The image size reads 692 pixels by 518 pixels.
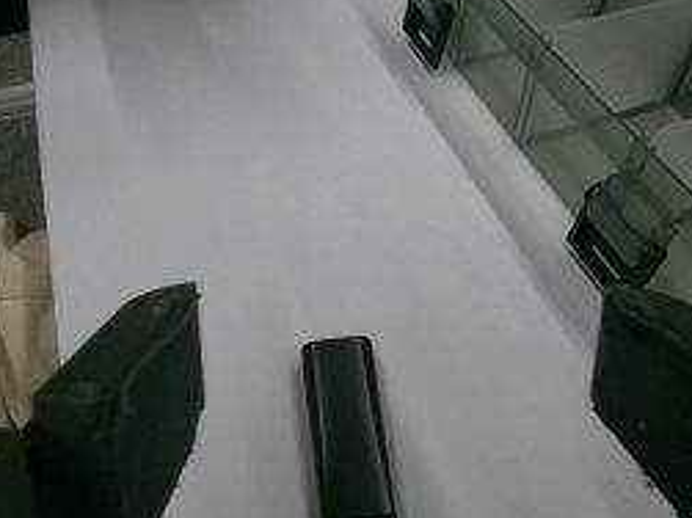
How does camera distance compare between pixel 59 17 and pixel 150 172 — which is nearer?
pixel 150 172

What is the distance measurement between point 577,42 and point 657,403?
0.136 metres

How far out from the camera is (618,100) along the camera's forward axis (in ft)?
0.692

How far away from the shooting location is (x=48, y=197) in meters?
0.200

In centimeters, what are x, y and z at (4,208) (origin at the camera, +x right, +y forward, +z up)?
(-60.0, 105.7, 8.9)

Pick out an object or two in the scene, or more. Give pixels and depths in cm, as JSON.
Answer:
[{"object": "stick", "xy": [354, 464], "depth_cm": 13.4}]

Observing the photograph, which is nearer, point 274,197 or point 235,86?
point 274,197

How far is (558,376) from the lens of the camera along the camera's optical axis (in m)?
0.157

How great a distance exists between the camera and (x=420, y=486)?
0.140 m

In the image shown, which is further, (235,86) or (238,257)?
(235,86)

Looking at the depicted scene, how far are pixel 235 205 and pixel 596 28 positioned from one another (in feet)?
0.404

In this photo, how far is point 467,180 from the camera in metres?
0.201

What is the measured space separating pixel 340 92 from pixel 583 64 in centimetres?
8.6

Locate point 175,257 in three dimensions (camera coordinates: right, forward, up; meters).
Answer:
(-0.052, 0.183, 0.000)

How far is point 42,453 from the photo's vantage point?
6.4 centimetres

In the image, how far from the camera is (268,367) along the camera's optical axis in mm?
160

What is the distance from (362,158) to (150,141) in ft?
0.249

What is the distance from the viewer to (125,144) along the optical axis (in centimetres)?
21.5
